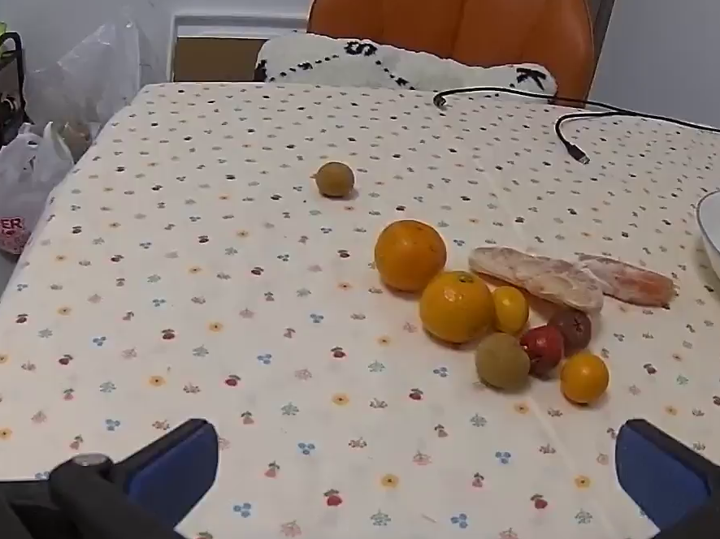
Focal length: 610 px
**Working left-to-right across the frame, which of the brown-green kiwi at (502, 360) and the lone kiwi at (334, 179) gets handled last, the brown-green kiwi at (502, 360) or the lone kiwi at (334, 179)?**
the brown-green kiwi

**If the photo is rotated 180 degrees, on which side of the lone kiwi at (334, 179) does the brown-green kiwi at (502, 360) appear, right or left?**
left

